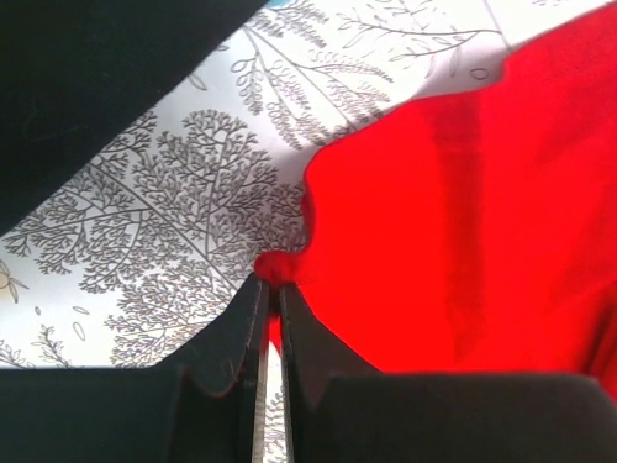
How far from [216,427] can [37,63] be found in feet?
0.222

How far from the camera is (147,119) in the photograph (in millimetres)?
139

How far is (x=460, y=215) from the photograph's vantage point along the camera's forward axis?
0.581 ft

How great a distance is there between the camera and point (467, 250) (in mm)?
185

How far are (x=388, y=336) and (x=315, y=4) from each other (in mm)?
130

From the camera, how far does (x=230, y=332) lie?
0.316 ft

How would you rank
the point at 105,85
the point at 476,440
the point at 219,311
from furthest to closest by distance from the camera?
the point at 219,311, the point at 105,85, the point at 476,440

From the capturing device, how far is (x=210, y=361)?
8.1cm

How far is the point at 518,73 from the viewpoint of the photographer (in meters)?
0.156

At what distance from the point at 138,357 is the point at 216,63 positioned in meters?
0.113

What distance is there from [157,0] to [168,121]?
2.48 inches

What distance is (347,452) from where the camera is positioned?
0.103 ft

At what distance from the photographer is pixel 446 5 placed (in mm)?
143

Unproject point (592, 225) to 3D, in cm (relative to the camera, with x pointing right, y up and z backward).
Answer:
(11.1, 0.2, -19.6)

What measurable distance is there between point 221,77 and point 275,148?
2.8cm

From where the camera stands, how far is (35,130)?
8.4 cm

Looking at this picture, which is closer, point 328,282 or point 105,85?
point 105,85

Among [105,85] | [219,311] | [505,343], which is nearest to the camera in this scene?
[105,85]

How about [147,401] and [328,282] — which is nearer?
[147,401]

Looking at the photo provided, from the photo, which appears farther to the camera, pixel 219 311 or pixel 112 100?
pixel 219 311

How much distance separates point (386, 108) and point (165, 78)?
8.4 cm

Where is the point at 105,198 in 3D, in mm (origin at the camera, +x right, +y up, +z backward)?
(-64, 10, -148)

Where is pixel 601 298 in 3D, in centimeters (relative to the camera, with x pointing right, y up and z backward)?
(12.4, -2.8, -21.2)
